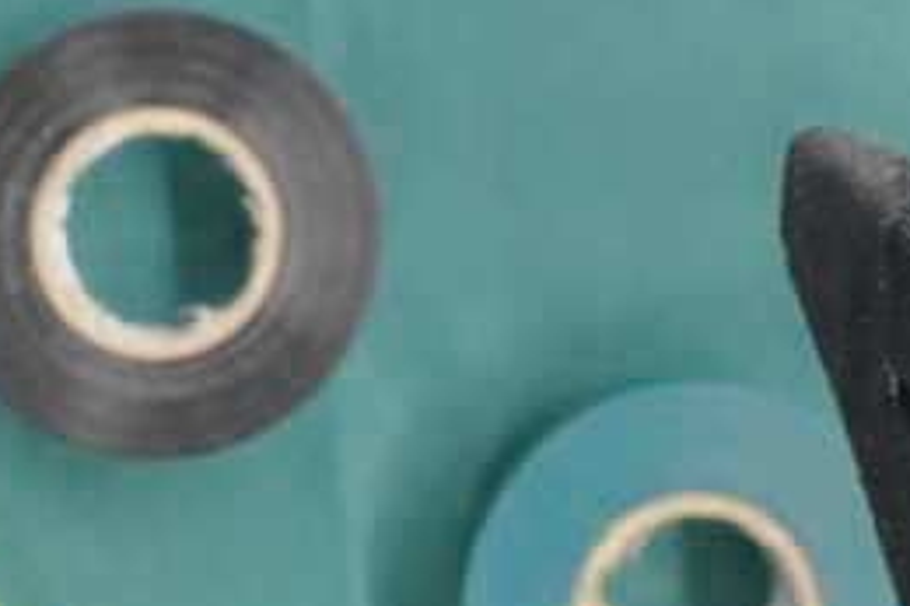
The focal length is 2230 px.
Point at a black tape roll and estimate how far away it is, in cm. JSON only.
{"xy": [117, 387], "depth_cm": 33.6}
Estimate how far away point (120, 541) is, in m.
0.354
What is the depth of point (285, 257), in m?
0.338
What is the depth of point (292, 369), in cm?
33.7
